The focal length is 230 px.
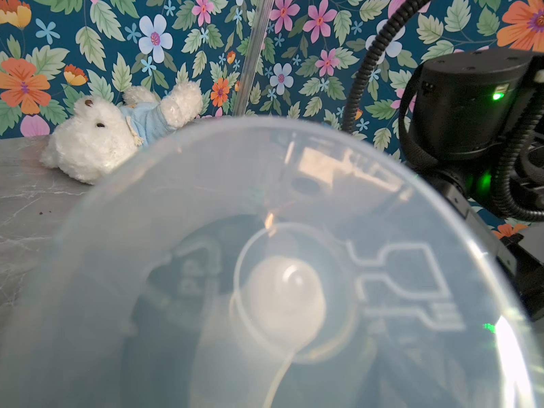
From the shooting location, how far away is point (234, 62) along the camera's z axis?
2.369 feet

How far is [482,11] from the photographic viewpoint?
0.507m

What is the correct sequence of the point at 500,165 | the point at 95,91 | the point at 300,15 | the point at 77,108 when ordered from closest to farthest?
1. the point at 500,165
2. the point at 77,108
3. the point at 95,91
4. the point at 300,15

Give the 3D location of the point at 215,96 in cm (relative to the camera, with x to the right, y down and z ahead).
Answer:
(-18.4, -32.8, 73.1)

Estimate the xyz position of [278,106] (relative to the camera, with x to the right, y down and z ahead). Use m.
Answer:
(0.021, -0.310, 0.776)

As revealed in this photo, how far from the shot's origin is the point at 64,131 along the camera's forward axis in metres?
0.303

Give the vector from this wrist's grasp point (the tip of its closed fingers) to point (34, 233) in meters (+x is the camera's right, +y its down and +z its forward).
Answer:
(-0.287, -0.018, 0.168)

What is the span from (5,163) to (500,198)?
60.4cm

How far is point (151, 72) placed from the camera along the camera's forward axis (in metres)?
0.528

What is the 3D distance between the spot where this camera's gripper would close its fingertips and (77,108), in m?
0.396

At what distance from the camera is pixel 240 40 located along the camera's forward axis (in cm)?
70.0

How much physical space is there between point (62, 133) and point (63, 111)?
18.6cm

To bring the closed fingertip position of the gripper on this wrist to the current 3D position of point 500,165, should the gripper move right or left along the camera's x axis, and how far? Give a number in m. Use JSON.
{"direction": "right", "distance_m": 0.177}

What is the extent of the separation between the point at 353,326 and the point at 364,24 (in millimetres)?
740

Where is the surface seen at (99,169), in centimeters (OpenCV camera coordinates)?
(-24.8, -4.7, 31.4)

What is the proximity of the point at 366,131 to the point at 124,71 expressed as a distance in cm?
63.5

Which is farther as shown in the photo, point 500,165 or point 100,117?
point 100,117

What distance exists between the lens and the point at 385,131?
663 mm

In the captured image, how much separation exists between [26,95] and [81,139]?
0.646ft

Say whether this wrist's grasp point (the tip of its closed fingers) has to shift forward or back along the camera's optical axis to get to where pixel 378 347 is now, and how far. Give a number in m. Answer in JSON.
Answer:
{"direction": "back", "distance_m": 0.028}

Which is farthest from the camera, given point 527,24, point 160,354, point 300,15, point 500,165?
point 300,15

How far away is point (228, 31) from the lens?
64.8 centimetres

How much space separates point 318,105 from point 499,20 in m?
0.397

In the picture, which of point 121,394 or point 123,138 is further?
point 123,138

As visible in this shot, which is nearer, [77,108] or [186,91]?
[77,108]

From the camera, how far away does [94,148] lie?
1.006 ft

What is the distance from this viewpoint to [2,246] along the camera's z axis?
238 mm
